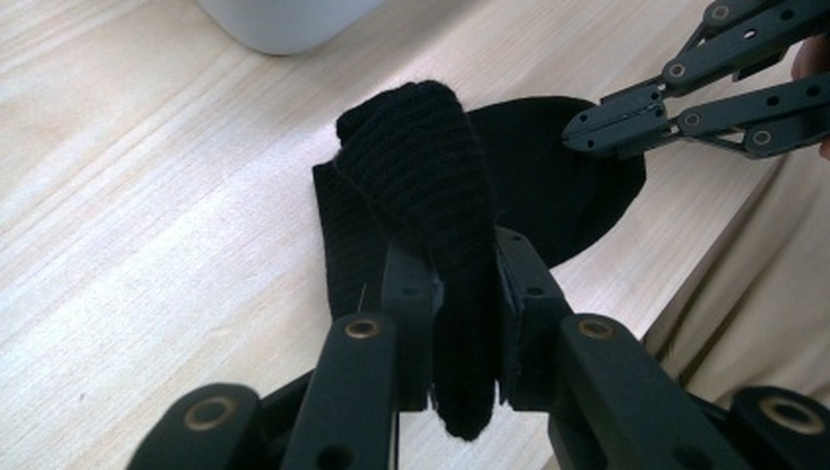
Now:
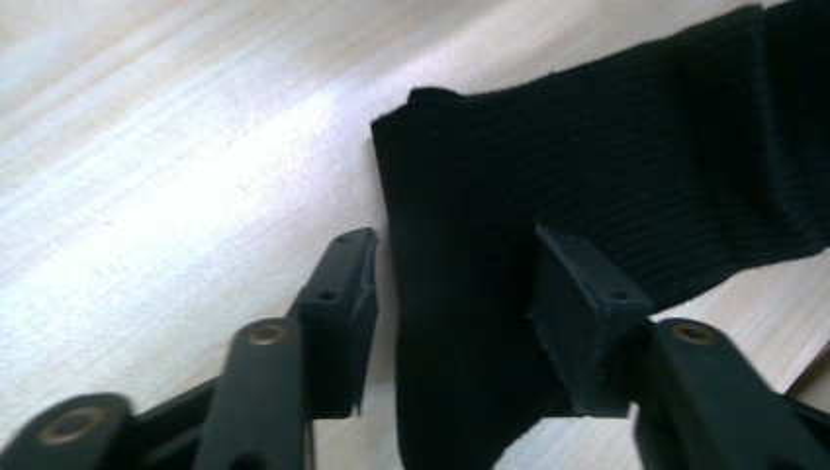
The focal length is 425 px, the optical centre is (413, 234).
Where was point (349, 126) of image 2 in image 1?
[293, 169]
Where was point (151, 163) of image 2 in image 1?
[159, 209]
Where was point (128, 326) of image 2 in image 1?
[151, 320]
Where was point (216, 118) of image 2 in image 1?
[200, 174]
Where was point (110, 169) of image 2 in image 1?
[132, 215]
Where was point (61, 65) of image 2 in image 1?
[95, 150]
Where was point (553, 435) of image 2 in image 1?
hidden
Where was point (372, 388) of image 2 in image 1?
hidden
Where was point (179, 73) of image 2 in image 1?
[173, 146]
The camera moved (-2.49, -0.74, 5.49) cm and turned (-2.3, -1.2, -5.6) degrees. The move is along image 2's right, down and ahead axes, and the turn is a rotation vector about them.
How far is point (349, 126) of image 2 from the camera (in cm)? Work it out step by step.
In image 1: (293, 169)
Lens distortion: small
With the camera's turn undone = (293, 169) rotated by (2.3, 1.2, 5.6) degrees = (309, 141)
Parallax in x = 309 - 349 = -40 px
Pixels from centre = 309 - 413 = -104 px
Depth = (focal length * move right - pixels from centre * move ahead) / parallax = (425 * (-2.49) - (-104) * 5.49) / (-40) = (-1058.25 - (-570.96)) / (-40) = -487.29 / (-40) = 12.2 cm
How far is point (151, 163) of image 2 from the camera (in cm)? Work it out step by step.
In image 1: (159, 209)
Lens distortion: small
With the camera's turn undone = (159, 209) rotated by (2.3, 1.2, 5.6) degrees = (174, 168)
Parallax in x = 174 - 151 = 23 px
Pixels from centre = 174 - 413 = -239 px
Depth = (focal length * move right - pixels from centre * move ahead) / parallax = (425 * (-2.49) - (-239) * 5.49) / 23 = (-1058.25 - (-1312.11)) / 23 = 253.86 / 23 = 11.0 cm
